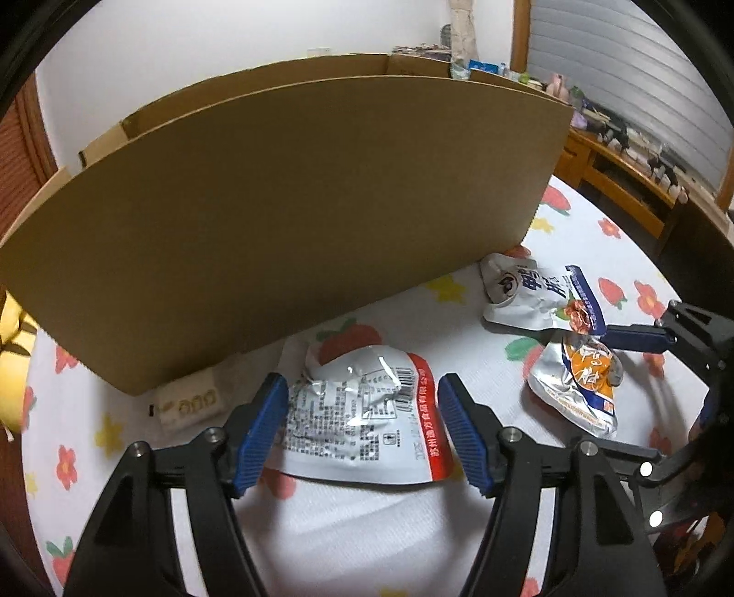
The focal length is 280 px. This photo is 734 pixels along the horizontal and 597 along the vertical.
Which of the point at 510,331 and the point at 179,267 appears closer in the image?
the point at 179,267

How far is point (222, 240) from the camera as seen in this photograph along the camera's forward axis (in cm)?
8.7

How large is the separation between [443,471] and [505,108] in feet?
0.527

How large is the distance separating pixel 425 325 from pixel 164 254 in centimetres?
13.3

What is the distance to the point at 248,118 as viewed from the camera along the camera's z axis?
0.195 ft

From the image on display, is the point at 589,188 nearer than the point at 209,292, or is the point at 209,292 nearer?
the point at 209,292

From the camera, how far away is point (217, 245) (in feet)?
0.287

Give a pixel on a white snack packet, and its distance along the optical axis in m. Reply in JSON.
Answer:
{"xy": [188, 406], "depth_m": 0.113}

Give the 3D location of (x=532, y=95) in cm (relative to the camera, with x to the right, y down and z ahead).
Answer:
(7.8, -9.8, 8.6)

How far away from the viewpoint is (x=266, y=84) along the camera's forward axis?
0.209 metres

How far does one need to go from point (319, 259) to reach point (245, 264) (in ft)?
0.104

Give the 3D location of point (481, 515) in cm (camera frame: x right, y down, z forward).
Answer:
(5.3, 9.6, 9.3)

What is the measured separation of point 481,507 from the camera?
0.314 feet

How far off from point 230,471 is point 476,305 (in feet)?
0.512

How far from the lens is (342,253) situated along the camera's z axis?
4.79 inches

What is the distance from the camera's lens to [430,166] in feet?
0.337

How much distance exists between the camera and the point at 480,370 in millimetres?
139

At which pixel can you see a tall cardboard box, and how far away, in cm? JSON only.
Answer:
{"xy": [298, 220], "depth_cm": 9.7}

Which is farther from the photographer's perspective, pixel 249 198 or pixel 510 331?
pixel 510 331
